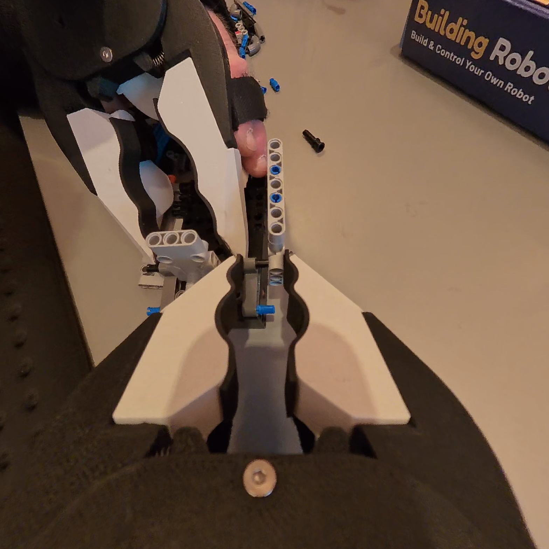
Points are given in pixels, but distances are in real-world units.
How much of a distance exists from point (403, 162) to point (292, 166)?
82mm

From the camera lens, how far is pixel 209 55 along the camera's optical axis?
12.6cm

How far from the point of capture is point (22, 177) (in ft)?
0.83

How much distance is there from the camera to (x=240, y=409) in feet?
0.53

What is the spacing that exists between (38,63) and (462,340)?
0.864 ft

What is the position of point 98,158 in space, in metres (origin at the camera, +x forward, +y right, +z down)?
(0.148, -0.094, -0.061)

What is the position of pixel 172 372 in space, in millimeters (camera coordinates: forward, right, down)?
(71, -27, 26)

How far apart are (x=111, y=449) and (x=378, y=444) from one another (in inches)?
2.14

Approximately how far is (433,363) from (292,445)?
3.55 inches

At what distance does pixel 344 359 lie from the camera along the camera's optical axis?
0.08 metres

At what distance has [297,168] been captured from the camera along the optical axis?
0.23 m

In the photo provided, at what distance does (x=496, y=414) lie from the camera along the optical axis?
146mm

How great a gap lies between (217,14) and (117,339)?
20.7 centimetres

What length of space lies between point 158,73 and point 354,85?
18.3cm

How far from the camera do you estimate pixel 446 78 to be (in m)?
0.23

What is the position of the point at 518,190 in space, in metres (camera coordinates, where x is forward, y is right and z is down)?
(0.193, 0.158, -0.053)

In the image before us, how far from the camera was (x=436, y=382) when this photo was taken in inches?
2.84

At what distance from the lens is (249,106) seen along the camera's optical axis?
0.504ft
